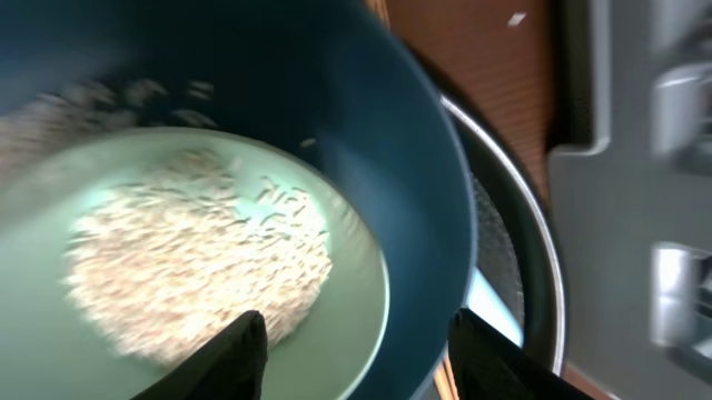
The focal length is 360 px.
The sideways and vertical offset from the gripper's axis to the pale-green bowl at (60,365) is 10.7 cm left and 3.8 cm down.
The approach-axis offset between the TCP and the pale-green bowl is 1.9 cm.
